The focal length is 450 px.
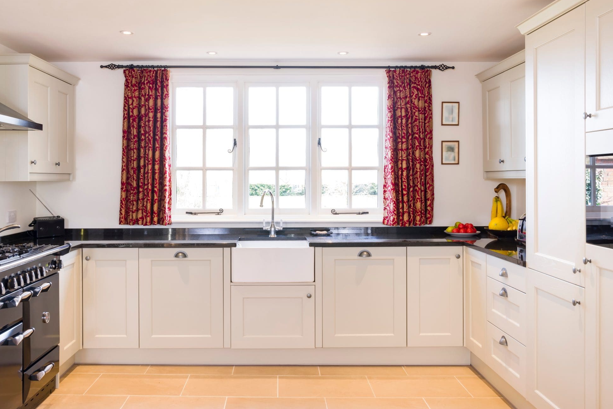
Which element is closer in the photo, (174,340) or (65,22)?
(65,22)

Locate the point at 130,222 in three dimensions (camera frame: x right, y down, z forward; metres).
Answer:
(-1.50, 0.15, 3.72)

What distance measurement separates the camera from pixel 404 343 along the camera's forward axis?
11.3 feet

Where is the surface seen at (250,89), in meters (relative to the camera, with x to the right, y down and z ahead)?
(-0.50, -1.03, 3.93)

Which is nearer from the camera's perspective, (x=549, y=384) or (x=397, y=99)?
(x=549, y=384)

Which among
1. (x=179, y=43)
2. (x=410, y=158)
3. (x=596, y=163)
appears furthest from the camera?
(x=410, y=158)

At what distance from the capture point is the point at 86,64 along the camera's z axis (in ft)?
12.2

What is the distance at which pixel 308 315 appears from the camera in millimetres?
3375

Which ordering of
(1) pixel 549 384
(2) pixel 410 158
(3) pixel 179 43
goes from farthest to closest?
(2) pixel 410 158 > (3) pixel 179 43 > (1) pixel 549 384

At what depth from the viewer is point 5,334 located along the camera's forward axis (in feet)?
7.56

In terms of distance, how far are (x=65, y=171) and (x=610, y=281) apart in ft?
12.1

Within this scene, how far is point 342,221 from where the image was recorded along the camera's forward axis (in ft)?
13.0

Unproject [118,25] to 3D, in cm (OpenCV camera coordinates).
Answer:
(-126, -120, 286)

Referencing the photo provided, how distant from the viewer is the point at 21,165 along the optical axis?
300cm

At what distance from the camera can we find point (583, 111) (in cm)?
216

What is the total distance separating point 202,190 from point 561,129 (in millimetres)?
2729

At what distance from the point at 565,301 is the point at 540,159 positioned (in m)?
0.74

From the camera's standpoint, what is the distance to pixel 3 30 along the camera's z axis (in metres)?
2.89

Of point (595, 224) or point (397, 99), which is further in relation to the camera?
point (397, 99)

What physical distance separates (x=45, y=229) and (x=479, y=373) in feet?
11.6

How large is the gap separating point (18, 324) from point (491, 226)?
3504 mm

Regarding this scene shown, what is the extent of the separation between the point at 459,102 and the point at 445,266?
149cm

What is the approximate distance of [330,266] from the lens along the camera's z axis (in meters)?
3.38
